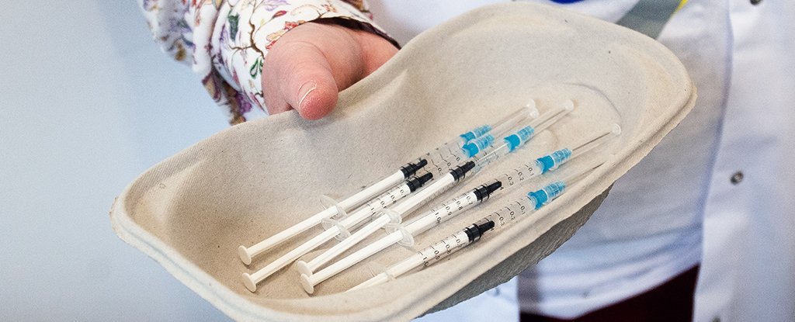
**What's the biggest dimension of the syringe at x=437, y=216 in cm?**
16.8 cm.

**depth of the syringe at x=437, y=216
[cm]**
49.7 cm.

